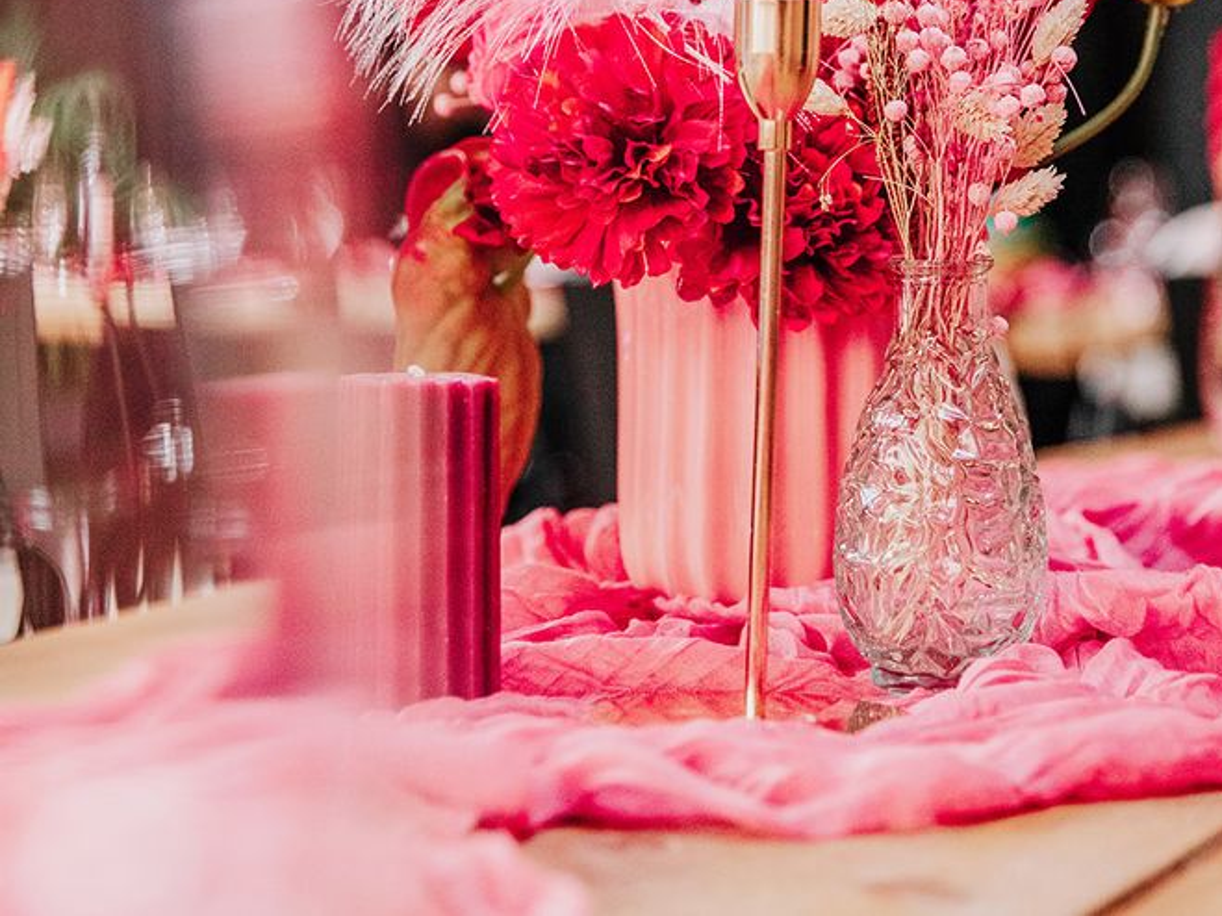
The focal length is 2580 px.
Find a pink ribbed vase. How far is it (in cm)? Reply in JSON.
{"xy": [714, 440], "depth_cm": 84.5}
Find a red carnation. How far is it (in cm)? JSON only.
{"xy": [620, 147], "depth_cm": 76.7}
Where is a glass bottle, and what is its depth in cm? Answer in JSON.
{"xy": [939, 492], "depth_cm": 75.4}
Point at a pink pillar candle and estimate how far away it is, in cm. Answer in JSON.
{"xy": [425, 531], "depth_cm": 69.3}
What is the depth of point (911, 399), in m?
0.766
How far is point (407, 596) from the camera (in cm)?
69.1
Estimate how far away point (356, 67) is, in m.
0.801
